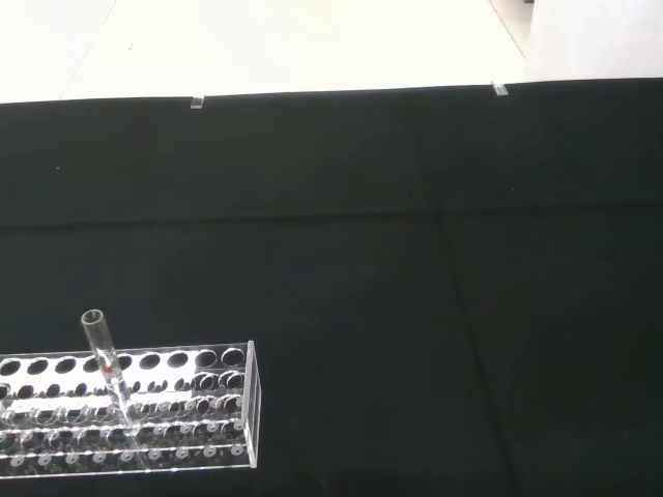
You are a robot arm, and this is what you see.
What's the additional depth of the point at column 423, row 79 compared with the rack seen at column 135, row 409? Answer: roughly 1.74 m
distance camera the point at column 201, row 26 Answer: roughly 2.61 m
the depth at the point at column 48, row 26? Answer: roughly 2.34 m
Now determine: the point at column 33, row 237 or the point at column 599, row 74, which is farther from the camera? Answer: the point at column 599, row 74
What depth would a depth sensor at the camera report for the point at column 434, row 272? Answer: roughly 0.73 m
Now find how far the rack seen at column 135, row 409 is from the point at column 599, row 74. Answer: roughly 1.25 m
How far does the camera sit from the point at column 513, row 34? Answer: roughly 2.54 m
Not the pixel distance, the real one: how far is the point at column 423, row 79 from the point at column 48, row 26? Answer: roughly 1.39 m
